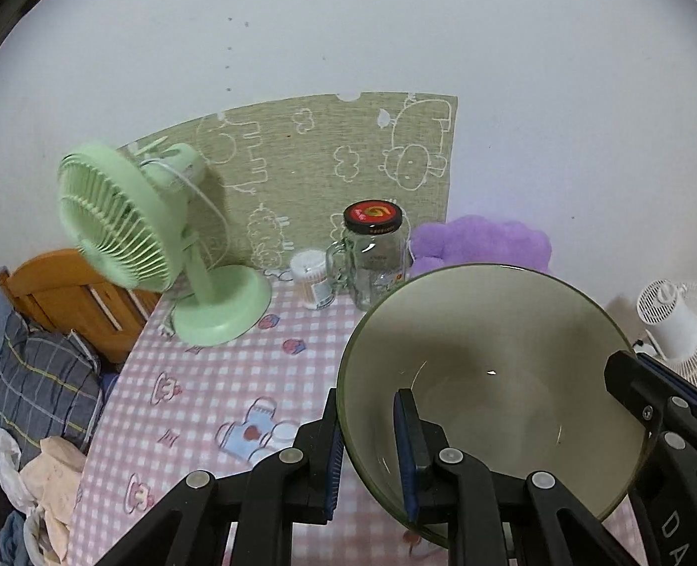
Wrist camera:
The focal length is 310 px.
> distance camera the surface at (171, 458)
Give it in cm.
Roughly 27.9 centimetres.
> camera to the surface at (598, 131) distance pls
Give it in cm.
I'd estimate 30.7 centimetres.
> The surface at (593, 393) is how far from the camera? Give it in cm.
Around 9.9 centimetres.
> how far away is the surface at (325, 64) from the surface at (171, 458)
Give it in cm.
I get 51.9 centimetres.
